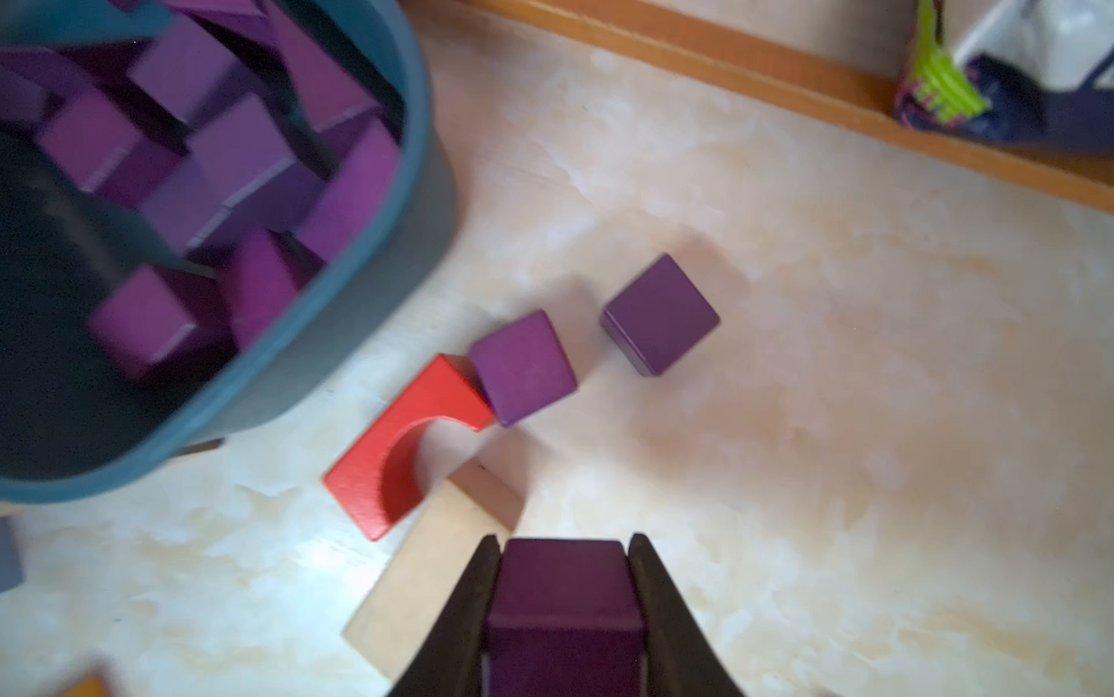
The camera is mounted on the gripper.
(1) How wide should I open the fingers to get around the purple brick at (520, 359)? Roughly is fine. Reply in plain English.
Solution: roughly 29 millimetres
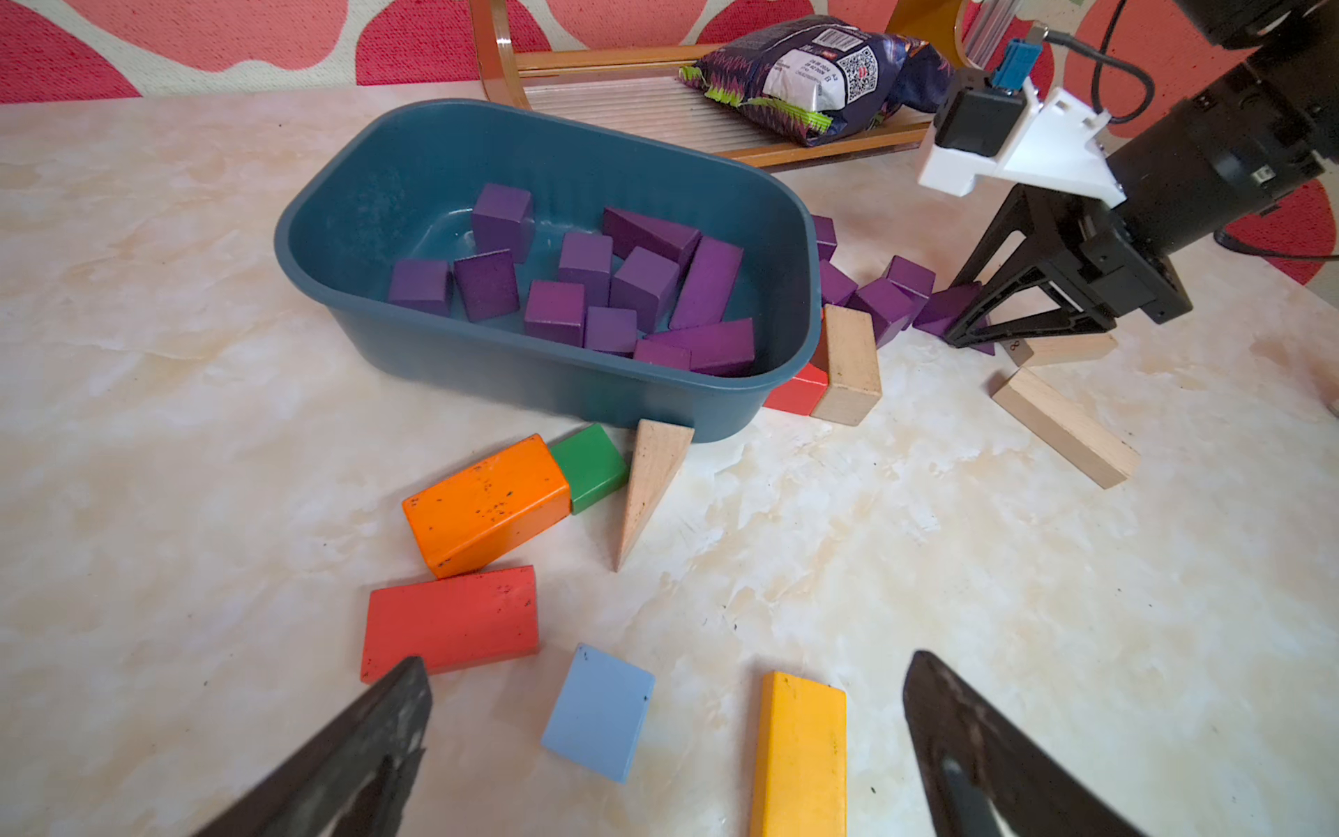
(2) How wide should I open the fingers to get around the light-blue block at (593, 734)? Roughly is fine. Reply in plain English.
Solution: roughly 29 millimetres
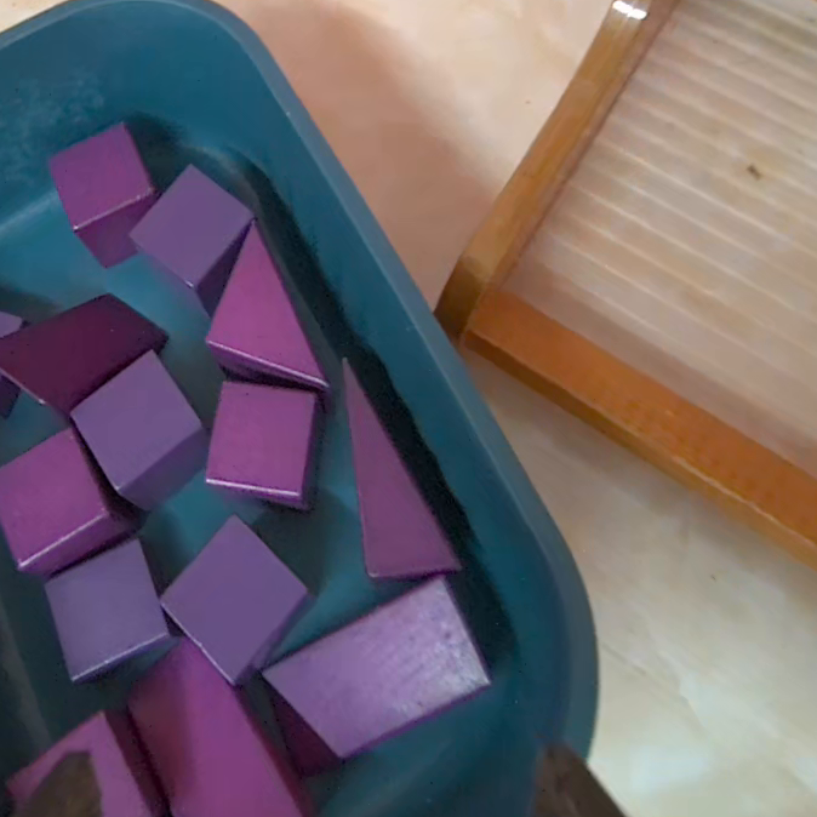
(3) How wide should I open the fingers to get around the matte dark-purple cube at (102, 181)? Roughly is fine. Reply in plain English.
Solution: roughly 29 millimetres
